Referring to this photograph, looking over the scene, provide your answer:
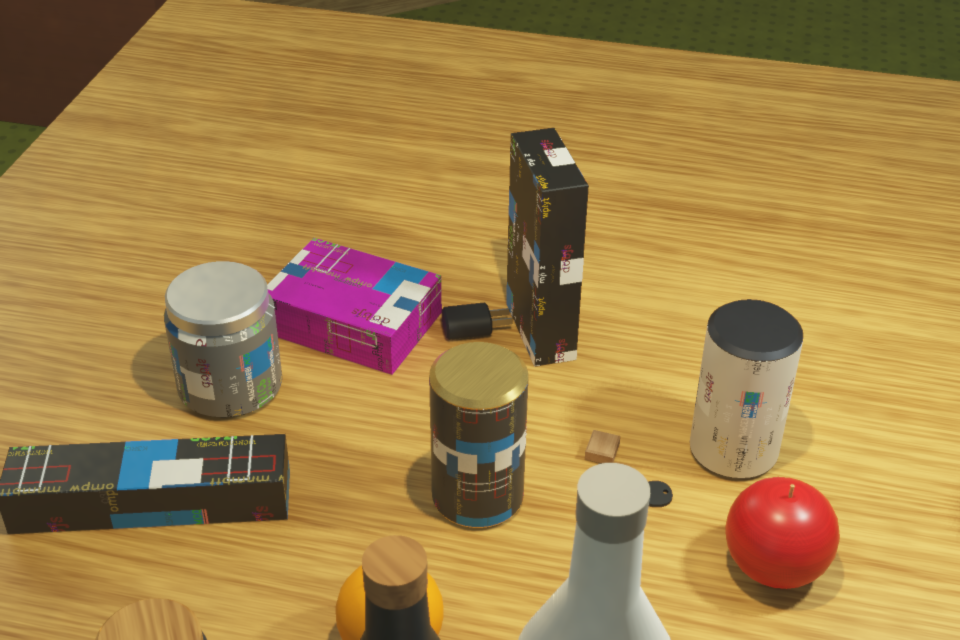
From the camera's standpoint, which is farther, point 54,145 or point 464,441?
point 54,145

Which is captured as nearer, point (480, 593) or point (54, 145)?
point (480, 593)

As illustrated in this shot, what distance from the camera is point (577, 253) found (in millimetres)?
994

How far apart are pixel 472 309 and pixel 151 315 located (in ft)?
0.89

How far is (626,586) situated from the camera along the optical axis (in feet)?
1.84

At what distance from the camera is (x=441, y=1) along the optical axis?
3.28 metres

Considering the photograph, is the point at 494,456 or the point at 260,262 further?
the point at 260,262

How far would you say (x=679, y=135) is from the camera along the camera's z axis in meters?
1.34

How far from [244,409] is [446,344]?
0.18 m

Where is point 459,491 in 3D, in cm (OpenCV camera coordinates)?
(-1.4, 11.7, 89.9)

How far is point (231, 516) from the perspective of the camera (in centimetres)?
92.1

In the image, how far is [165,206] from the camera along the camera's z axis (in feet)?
4.04

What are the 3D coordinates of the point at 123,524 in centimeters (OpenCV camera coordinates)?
(-24.9, 14.3, 91.8)

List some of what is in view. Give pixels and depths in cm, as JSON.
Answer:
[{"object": "box", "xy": [145, 483], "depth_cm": 90.0}]

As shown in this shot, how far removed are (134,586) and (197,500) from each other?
0.07 metres

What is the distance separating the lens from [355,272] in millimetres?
1085

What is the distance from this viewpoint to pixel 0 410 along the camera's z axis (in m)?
1.01

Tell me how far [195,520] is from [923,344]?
0.60 meters
